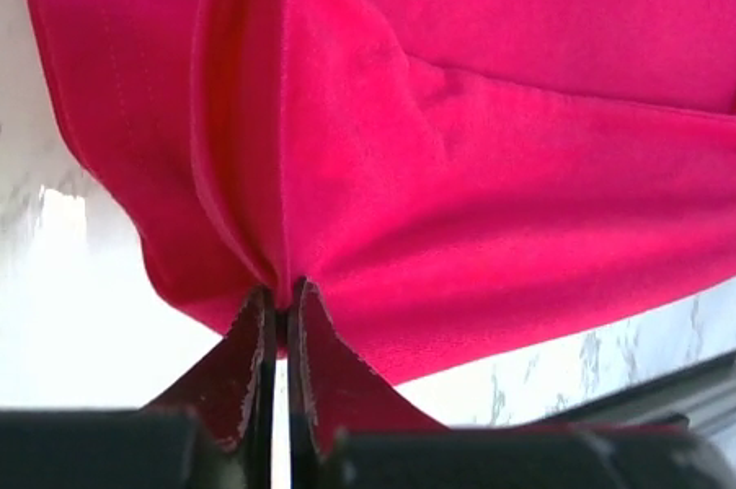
How far ahead of the fingertips, along the gripper's axis, is the pinched cloth at (281, 266)? Report lengths in metres. Return JSON.

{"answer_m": 0.008}

